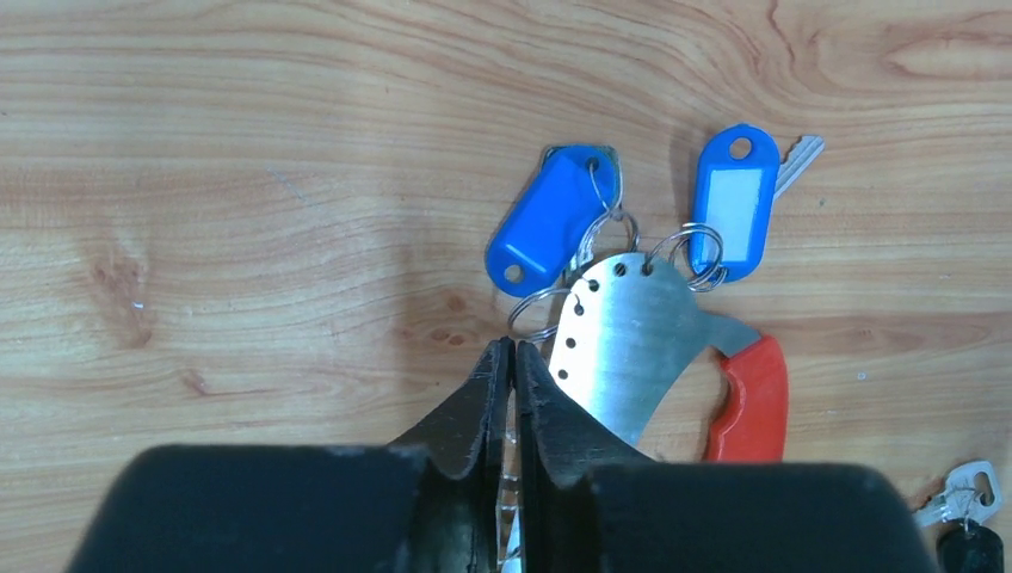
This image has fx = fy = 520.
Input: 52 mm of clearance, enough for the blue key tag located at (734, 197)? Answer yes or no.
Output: Yes.
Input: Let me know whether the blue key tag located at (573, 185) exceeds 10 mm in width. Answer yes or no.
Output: Yes.
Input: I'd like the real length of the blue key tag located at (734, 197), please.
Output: I'd guess 42 mm.
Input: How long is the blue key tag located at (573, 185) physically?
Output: I'd say 50 mm.
